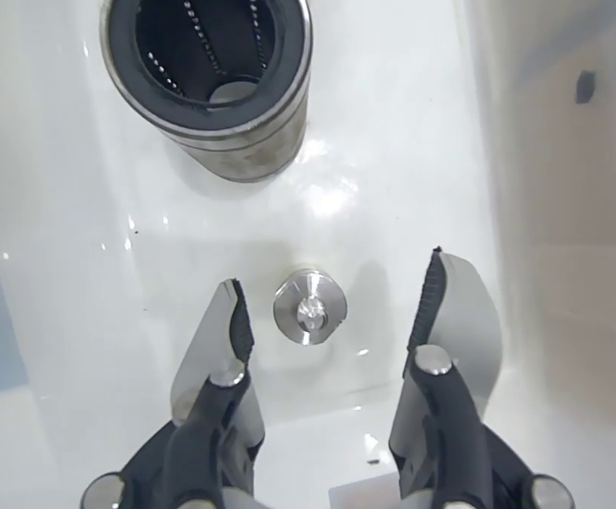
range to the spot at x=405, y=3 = 16.1 centimetres
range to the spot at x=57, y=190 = 16.0 centimetres
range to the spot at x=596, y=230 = 11.4 centimetres
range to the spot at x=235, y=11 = 10.5 centimetres
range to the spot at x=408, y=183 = 16.6 centimetres
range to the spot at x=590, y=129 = 10.9 centimetres
